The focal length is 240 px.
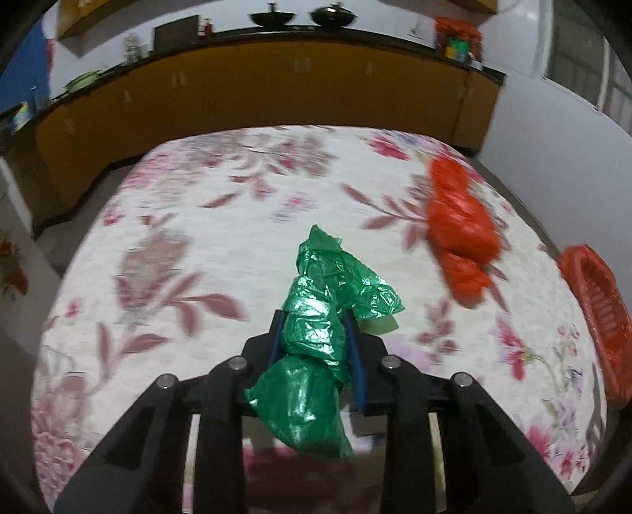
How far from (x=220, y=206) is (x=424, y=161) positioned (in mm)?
278

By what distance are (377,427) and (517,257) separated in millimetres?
217

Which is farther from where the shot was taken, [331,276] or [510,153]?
[510,153]

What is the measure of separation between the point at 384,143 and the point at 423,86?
1446mm

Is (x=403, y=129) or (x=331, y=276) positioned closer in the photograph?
(x=331, y=276)

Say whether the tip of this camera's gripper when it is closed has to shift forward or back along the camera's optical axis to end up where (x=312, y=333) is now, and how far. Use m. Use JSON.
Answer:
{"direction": "back", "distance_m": 0.041}

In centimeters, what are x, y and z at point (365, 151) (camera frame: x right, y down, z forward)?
(6.9, -14.6, 30.4)

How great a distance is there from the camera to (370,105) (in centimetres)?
131.8

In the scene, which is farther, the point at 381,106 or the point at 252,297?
the point at 381,106

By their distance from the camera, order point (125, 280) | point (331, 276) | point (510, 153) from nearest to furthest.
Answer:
1. point (331, 276)
2. point (125, 280)
3. point (510, 153)

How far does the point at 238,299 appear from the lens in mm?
151

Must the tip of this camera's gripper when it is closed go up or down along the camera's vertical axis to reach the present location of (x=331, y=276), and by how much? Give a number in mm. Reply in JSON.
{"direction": "up", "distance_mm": 26}

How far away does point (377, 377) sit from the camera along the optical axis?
6.8cm

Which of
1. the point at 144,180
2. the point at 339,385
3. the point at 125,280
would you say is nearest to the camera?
the point at 339,385

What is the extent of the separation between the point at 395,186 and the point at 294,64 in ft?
4.416

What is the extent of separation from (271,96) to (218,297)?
4.838 feet

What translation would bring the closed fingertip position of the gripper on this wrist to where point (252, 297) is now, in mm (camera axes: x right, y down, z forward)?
(-40, -10, 23)

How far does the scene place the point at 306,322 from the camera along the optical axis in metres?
0.094

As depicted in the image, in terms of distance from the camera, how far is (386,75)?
1.155 meters

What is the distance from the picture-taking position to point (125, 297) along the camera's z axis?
14.2cm

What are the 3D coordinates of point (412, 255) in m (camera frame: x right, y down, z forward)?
(0.078, -0.002, 0.182)

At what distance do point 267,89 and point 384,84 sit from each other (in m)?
0.730

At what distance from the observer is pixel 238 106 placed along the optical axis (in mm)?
1227

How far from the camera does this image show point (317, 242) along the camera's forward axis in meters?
0.134

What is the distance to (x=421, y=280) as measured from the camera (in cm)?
16.6

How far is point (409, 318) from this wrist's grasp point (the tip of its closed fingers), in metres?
0.064

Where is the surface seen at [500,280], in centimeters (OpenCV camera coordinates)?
(16.4, 2.0, 16.7)
